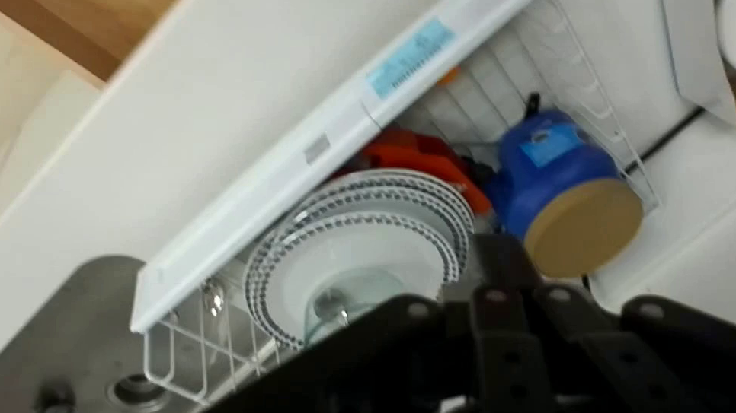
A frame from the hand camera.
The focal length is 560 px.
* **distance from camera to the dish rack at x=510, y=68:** 28.2in
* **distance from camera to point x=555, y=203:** 24.6in
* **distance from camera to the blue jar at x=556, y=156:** 25.7in
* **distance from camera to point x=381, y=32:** 25.8in
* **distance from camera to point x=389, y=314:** 4.6in
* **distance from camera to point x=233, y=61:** 25.0in
